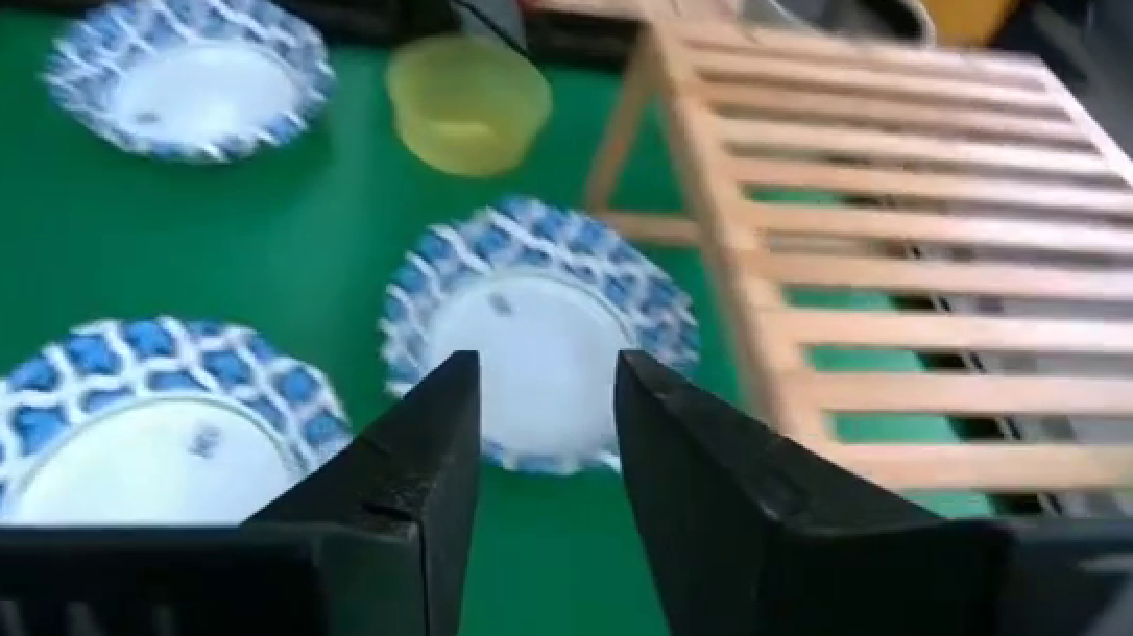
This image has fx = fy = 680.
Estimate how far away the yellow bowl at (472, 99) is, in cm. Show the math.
True span ≈ 12.0 cm
Opposite edges: (393, 106), (551, 106)
Apparent span = 551 - 393 = 158 px
Distance from the camera = focal length · true span / apparent span = 680 · 12.0 / 158 = 51.6 cm
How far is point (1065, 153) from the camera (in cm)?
34.8
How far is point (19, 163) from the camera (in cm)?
45.9
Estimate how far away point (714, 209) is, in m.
0.282
